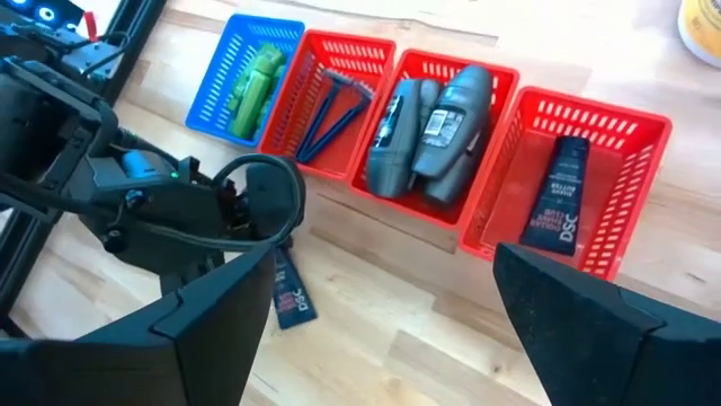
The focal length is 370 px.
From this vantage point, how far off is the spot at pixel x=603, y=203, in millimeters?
326 millimeters
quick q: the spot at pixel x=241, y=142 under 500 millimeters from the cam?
Yes
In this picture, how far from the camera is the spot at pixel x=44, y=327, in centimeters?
53 centimeters
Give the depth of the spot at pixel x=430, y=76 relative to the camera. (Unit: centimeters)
37 centimeters
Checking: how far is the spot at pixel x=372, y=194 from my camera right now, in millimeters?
344 millimeters
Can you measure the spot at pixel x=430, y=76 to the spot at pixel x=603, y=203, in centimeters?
20 centimeters
